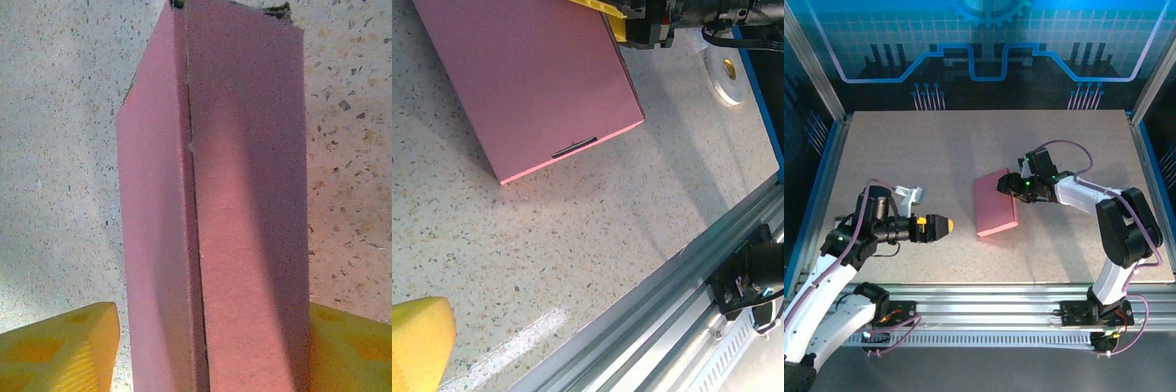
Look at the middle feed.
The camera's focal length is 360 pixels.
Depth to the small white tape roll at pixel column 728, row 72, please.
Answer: 0.62m
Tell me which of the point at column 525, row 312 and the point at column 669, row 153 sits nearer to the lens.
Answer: the point at column 525, row 312
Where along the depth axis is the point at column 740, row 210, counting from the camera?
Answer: 0.56m
